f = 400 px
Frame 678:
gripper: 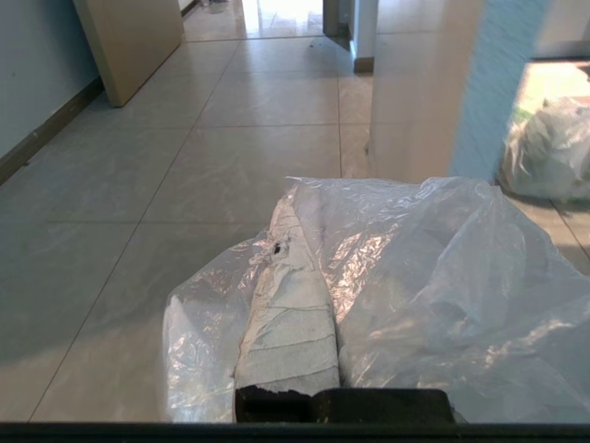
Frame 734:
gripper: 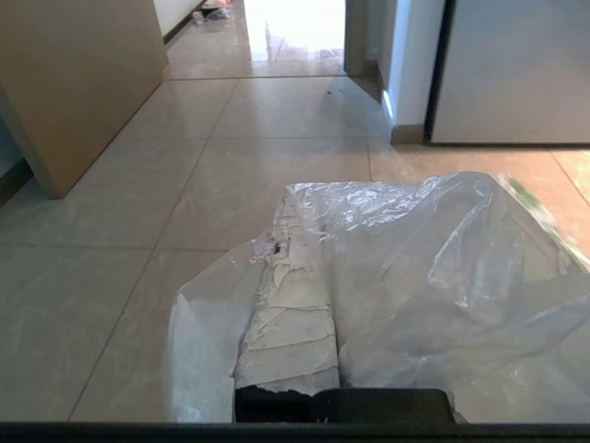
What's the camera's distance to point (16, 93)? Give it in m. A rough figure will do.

The depth is 1.1 m.

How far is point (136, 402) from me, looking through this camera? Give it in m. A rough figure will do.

It's roughly 0.8 m from the lens.

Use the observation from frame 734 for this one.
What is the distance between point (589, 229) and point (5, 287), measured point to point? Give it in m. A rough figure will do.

approx 1.5 m

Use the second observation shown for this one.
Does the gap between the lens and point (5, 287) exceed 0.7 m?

Yes

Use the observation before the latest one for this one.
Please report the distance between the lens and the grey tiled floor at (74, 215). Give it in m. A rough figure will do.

1.2 m from the camera.

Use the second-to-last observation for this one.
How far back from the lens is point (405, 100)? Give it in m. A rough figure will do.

Maybe 0.5 m.

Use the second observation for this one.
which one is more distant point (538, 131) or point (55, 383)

The farther one is point (538, 131).

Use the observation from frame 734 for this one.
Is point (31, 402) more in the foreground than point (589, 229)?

Yes

